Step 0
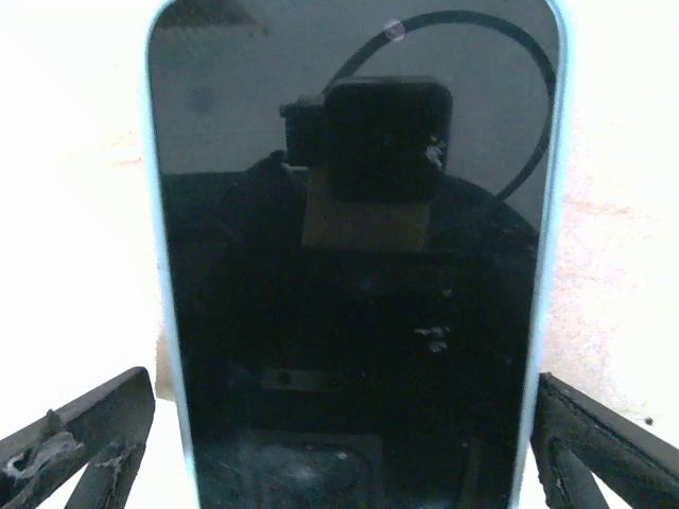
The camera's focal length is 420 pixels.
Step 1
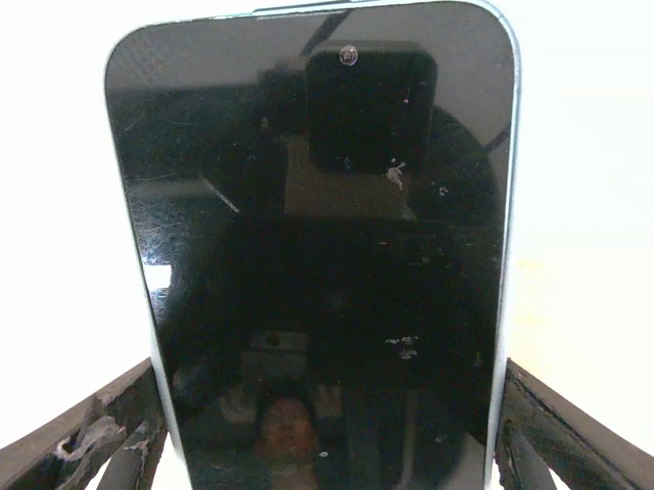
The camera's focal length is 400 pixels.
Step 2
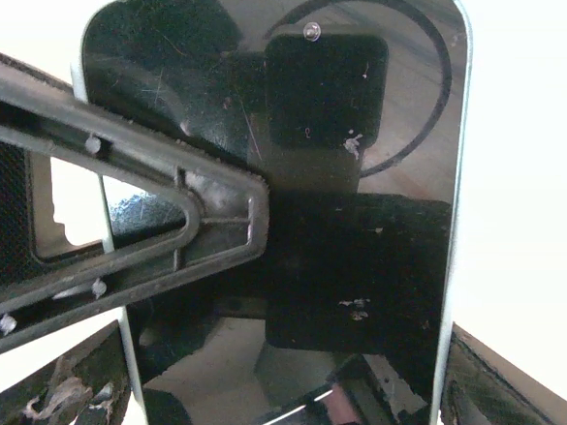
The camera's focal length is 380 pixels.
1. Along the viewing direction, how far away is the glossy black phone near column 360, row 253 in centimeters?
7.8 centimeters
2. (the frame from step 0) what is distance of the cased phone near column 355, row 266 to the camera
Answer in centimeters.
7.6 centimeters
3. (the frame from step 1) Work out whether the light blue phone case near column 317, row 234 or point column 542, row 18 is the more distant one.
Point column 542, row 18
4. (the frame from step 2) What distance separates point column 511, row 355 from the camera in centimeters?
19.4 centimeters
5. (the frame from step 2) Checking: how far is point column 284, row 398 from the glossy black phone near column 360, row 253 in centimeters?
3.7 centimeters
